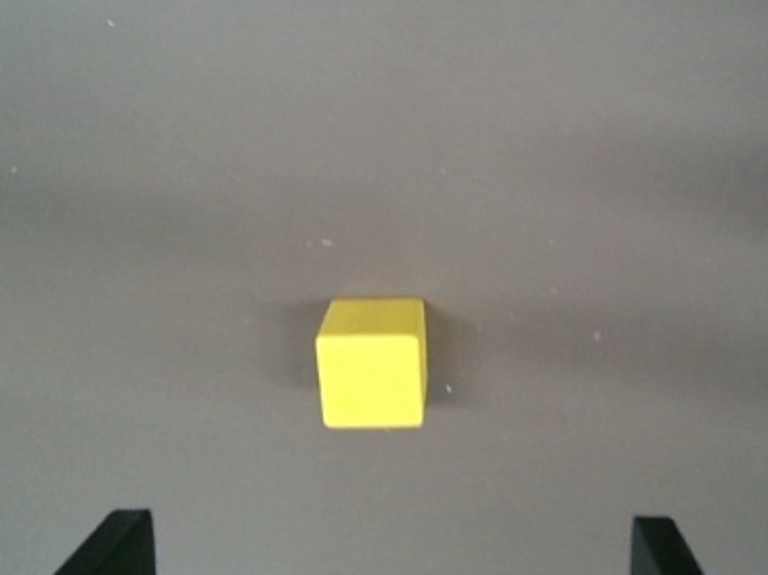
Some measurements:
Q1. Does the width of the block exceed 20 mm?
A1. yes

